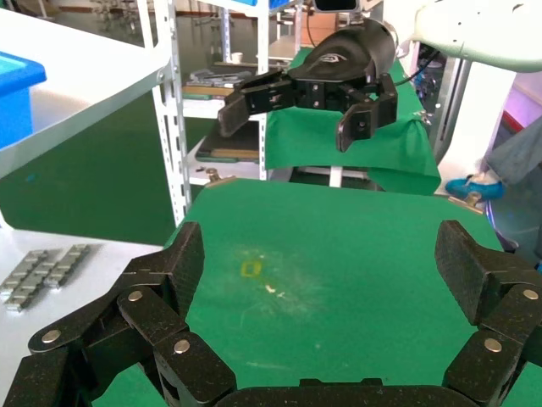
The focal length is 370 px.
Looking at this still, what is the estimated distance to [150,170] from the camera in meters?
2.556

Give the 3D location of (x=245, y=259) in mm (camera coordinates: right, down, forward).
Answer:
(-42, 92, 614)

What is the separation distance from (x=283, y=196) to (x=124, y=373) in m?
0.458

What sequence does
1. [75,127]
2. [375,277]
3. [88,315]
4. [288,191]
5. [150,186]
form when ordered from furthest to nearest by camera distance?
[150,186] > [288,191] > [375,277] > [75,127] > [88,315]

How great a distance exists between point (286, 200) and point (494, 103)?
1.579 metres

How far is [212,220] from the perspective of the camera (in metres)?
0.705

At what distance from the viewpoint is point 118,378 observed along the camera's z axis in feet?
1.416

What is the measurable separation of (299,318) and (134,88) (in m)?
0.377

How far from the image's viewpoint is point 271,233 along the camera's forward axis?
676mm

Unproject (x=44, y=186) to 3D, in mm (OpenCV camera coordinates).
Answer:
(-1395, -101, 2349)

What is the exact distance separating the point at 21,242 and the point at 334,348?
72.5 cm

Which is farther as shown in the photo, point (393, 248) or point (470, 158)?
point (470, 158)

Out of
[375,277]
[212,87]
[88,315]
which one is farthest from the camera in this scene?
[212,87]

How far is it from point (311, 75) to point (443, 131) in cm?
169.2

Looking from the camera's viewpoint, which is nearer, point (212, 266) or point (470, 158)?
point (212, 266)

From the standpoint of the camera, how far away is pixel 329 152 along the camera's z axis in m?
1.381

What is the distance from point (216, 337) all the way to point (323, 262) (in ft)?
0.718

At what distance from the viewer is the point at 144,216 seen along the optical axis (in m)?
2.107

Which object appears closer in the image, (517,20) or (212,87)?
(517,20)

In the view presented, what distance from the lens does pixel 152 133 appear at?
3074 millimetres

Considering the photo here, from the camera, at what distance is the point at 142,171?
2.539 m

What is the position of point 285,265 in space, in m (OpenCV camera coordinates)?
(0.025, 0.102, 0.603)

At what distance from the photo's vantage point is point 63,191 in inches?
91.18
